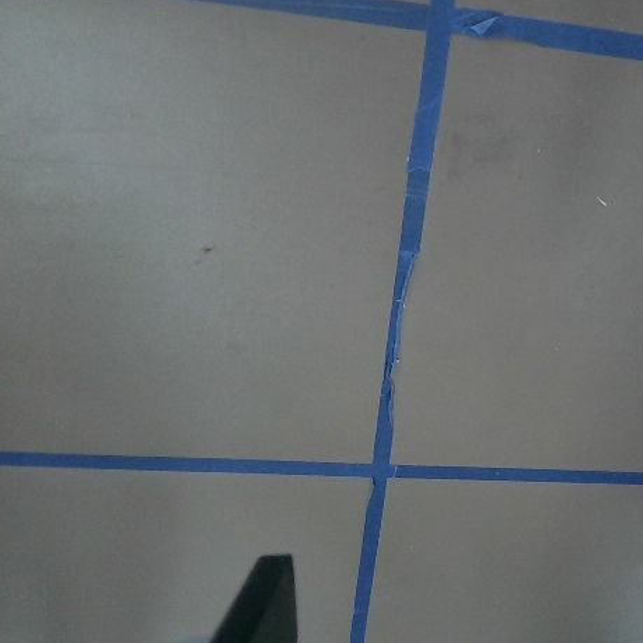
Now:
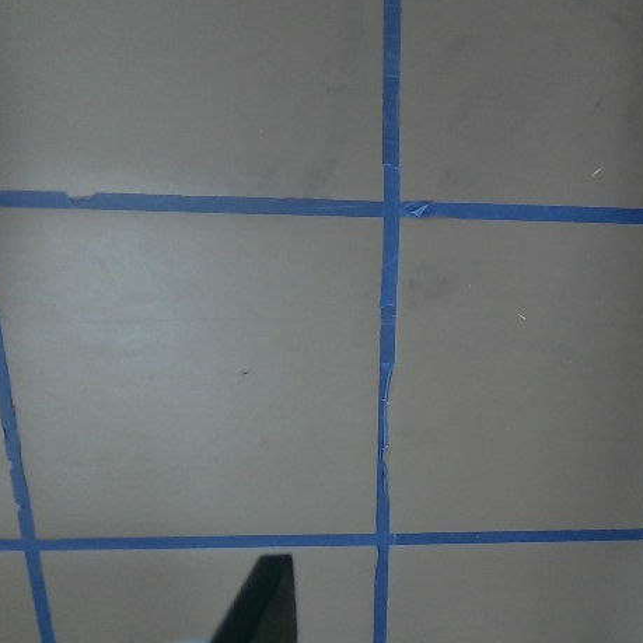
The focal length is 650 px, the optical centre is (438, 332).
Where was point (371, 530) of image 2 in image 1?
[367, 459]
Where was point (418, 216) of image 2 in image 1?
[479, 35]
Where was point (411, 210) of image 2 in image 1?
[469, 24]
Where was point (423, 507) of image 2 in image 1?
[436, 437]
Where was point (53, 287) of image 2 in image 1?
out of view
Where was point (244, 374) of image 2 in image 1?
[207, 251]
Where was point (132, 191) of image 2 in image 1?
out of view
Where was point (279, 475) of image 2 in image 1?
[251, 388]
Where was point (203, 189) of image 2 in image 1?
out of view
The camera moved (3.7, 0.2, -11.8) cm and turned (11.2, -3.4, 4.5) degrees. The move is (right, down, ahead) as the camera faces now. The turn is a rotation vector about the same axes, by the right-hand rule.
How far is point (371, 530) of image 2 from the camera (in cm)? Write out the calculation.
Match in image 1: (367, 459)
Lens distortion: small
With the camera's turn undone = (367, 459) rotated by (-11.2, 3.4, -4.5) degrees = (419, 601)
Disparity in y = 601 - 530 = 71 px
Pixels from centre = 601 - 332 = 269 px
Depth = (focal length * move down - pixels from centre * move ahead) / disparity = (650 * 0.2 - 269 * (-11.8)) / 71 = (130 - (-3174.2)) / 71 = 3304.2 / 71 = 46.5 cm
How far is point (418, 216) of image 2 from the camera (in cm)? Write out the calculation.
Match in image 1: (479, 35)
Lens distortion: small
With the camera's turn undone = (479, 35) rotated by (-11.2, 3.4, -4.5) degrees = (497, 173)
Disparity in x = 497 - 418 = 79 px
Pixels from centre = 497 - 438 = 59 px
Depth = (focal length * move right - pixels from centre * move ahead) / disparity = (650 * 3.7 - 59 * (-11.8)) / 79 = (2405 - (-696.2)) / 79 = 3101.2 / 79 = 39.3 cm
